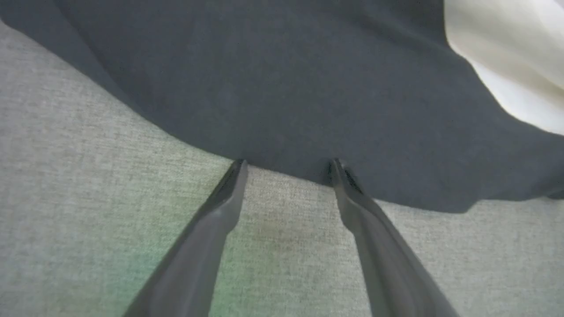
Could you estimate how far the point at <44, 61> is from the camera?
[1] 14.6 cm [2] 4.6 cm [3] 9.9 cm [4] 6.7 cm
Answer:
3
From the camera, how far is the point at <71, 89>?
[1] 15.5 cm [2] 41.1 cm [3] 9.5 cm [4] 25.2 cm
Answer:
3
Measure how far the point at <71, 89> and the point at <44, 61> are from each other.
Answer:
2.5 cm
